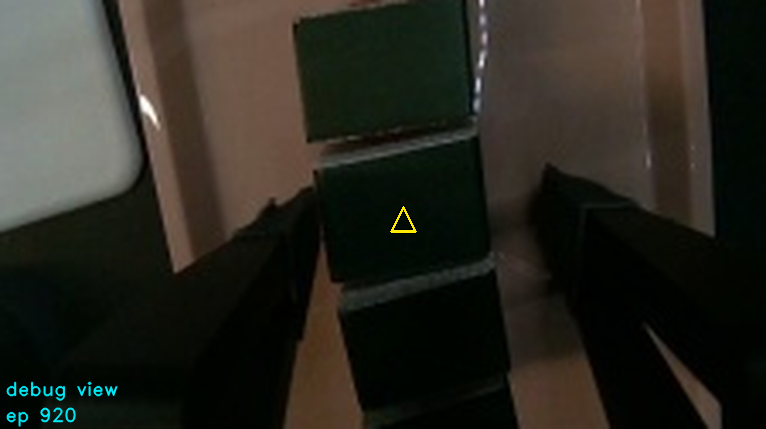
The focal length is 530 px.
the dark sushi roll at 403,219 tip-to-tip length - 3.7 cm.
